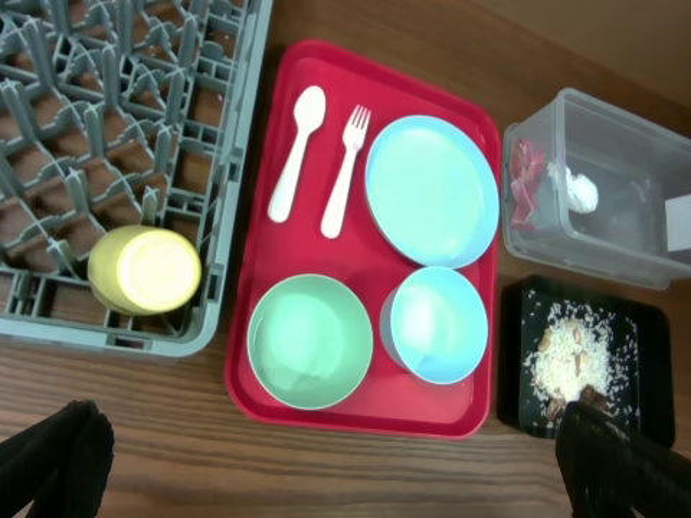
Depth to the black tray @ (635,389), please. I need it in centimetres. About 64.4 centimetres
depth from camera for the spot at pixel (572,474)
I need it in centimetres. About 9.1 centimetres
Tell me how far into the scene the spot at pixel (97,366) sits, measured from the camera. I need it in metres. About 0.382 metres
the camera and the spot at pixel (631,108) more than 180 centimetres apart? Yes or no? No
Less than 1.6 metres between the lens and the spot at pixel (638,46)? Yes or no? Yes
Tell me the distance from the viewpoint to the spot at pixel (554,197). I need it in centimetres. About 52.1 centimetres
